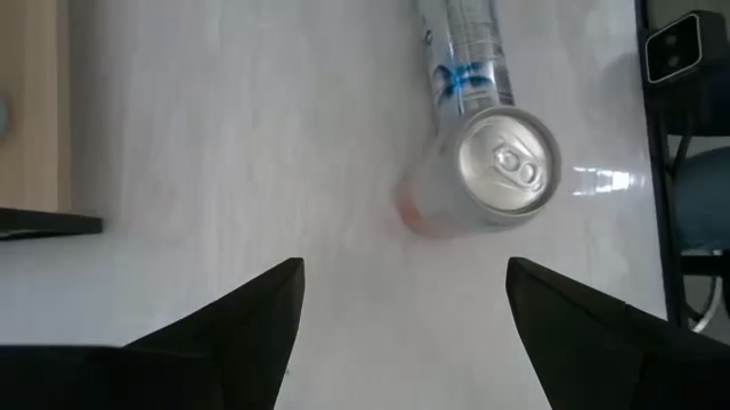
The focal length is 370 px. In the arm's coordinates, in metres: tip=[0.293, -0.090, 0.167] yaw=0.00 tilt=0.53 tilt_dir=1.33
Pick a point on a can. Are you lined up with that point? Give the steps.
Can: pixel (477, 188)
Going straight down, the gripper lands at: (351, 272)
Error right in the picture ~ 0.048 m
Error up in the picture ~ 0.039 m
Picture right, in the arm's axes = (cos(yaw), sin(yaw)) = (cos(0.00), sin(0.00)) = (1.000, 0.000)
Picture up, in the arm's axes = (-sin(yaw), cos(yaw)) = (0.000, 1.000)
Move = error right * picture right + error up * picture up = 0.048 * (1.000, 0.000) + 0.039 * (0.000, 1.000) = (0.048, 0.039) m
Target = tip + move = (0.293, -0.090) + (0.048, 0.039) = (0.341, -0.051) m
Distance to move = sqrt(0.048**2 + 0.039**2) = 0.062 m
Lined up (within 0.02 m)? 0.062 >= 0.02, so no
